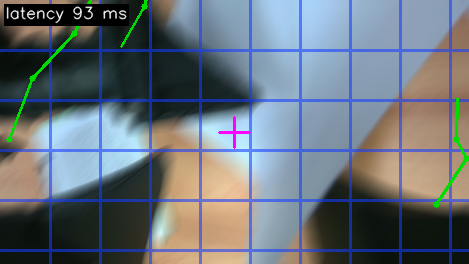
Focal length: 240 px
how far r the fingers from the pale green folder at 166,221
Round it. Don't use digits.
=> Twenty-one centimetres
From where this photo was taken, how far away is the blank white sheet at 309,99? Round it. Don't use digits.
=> Twenty centimetres
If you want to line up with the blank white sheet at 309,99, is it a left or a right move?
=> Right
